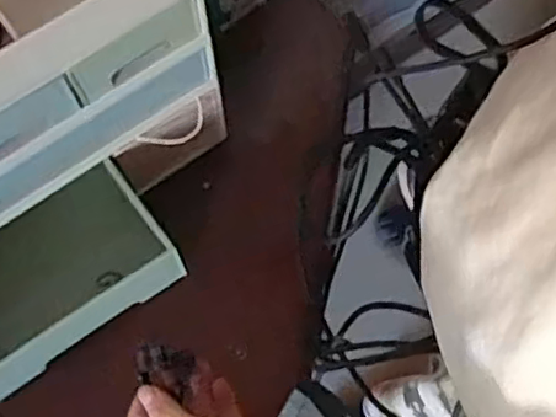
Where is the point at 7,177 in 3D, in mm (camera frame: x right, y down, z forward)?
(-194, -21, 562)

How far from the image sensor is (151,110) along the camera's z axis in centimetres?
61.0

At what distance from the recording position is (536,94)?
1.205 ft

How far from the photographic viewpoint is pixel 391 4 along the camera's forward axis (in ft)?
2.493

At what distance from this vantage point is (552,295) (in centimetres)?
33.1

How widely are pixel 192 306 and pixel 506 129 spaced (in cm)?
44.7

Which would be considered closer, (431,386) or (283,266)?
(431,386)

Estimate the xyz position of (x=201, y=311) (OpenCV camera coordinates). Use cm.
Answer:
(-7.7, 10.5, 76.2)

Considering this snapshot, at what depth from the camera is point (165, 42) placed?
54.9cm

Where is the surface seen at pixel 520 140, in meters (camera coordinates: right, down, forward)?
(0.119, -0.033, 0.368)

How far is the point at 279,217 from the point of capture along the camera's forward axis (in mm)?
774

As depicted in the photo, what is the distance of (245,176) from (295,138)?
0.205 feet

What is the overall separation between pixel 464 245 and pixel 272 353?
390 millimetres

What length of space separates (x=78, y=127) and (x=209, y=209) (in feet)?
0.704

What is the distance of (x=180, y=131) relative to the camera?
2.158ft

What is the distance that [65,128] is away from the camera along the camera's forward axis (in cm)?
55.6

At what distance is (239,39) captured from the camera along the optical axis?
0.789m

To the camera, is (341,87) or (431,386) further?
(341,87)

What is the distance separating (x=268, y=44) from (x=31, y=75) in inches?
13.57

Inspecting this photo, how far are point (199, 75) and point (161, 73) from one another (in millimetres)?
47
